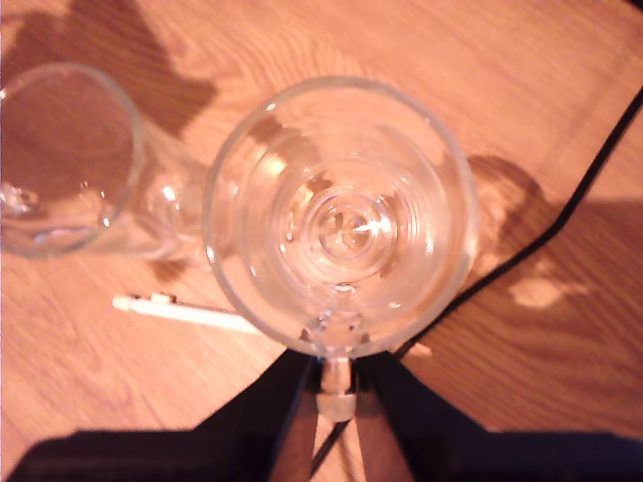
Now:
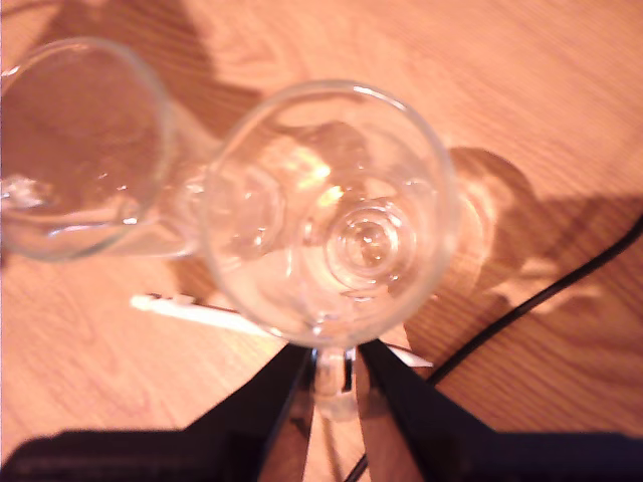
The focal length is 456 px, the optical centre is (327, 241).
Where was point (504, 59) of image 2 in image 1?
[447, 73]
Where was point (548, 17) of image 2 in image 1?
[484, 34]
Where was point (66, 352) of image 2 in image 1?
[52, 353]
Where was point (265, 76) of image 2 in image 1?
[233, 92]
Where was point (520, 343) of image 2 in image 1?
[465, 326]
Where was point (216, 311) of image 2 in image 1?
[191, 309]
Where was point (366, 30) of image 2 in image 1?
[323, 48]
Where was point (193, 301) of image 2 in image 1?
[170, 300]
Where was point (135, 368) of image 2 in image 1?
[117, 364]
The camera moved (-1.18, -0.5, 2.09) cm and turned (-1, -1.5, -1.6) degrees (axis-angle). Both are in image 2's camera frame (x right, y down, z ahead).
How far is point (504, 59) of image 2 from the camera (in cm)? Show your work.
Match in image 1: (447, 73)
Lens distortion: small
Corrected for the turn = (447, 73) rotated by (1, 1.5, 1.6) degrees = (466, 66)
Disparity in x = 466 - 504 = -38 px
Pixels from centre = 466 - 327 = 139 px
Depth = (focal length * move right - pixels from centre * move ahead) / disparity = (456 * (-1.18) - 139 * 2.09) / (-38) = (-538.08 - 290.51) / (-38) = -828.59 / (-38) = 21.8 cm
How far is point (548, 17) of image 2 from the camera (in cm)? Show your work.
Match in image 1: (484, 34)
Lens distortion: small
Corrected for the turn = (484, 34) rotated by (1, 1.5, 1.6) degrees = (505, 27)
Disparity in x = 505 - 548 = -43 px
Pixels from centre = 505 - 327 = 178 px
Depth = (focal length * move right - pixels from centre * move ahead) / disparity = (456 * (-1.18) - 178 * 2.09) / (-43) = (-538.08 - 372.02) / (-43) = -910.1 / (-43) = 21.2 cm
